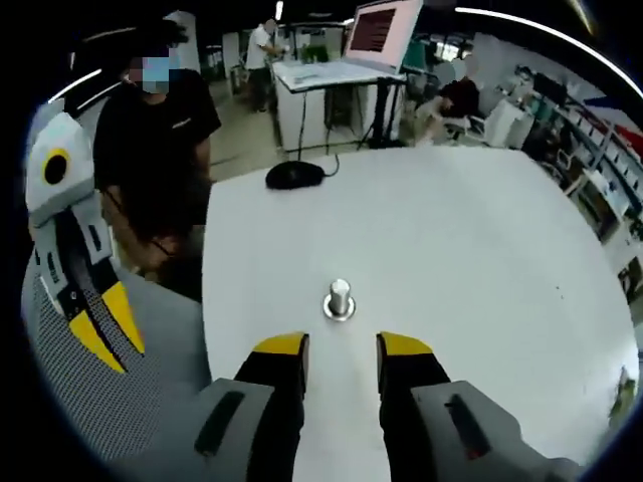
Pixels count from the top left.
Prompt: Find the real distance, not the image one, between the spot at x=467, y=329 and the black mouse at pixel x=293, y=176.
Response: About 38.7 cm apart.

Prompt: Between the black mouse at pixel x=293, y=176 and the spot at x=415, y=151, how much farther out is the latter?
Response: Estimated 12.7 cm.

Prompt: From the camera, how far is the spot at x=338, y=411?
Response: The camera is 17.5 cm from the spot at x=338, y=411.

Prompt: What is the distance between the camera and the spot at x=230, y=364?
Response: Maybe 20.4 cm.

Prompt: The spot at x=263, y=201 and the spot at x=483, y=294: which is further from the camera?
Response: The spot at x=263, y=201 lies farther out.

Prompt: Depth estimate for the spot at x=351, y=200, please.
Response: About 37.7 cm.

